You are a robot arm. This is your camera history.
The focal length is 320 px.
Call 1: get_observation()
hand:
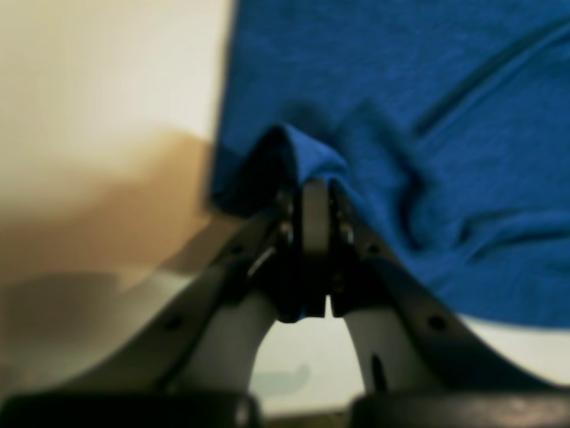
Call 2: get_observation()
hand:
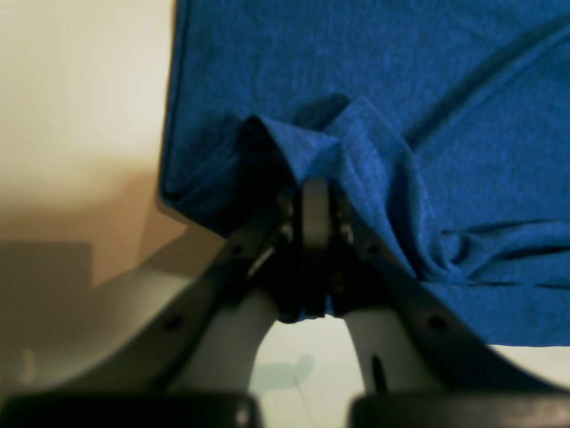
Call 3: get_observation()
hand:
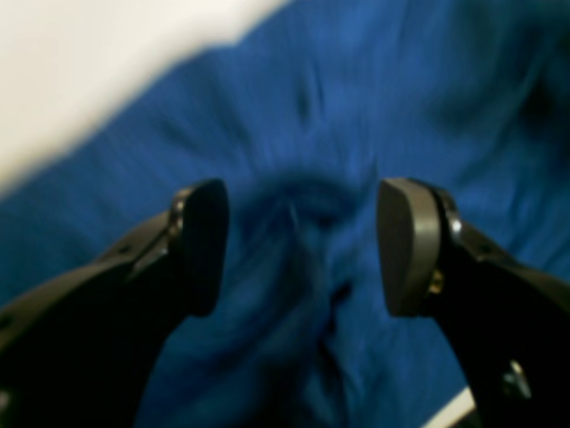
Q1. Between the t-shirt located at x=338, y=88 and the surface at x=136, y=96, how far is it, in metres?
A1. 0.111

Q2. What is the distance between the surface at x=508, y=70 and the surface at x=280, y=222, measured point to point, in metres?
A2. 0.161

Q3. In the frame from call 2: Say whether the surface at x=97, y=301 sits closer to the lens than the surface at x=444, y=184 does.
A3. yep

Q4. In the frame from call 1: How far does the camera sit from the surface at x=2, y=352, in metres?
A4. 0.165

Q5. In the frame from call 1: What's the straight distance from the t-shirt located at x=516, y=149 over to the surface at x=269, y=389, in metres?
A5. 0.202

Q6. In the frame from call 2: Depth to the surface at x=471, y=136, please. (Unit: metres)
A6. 0.182

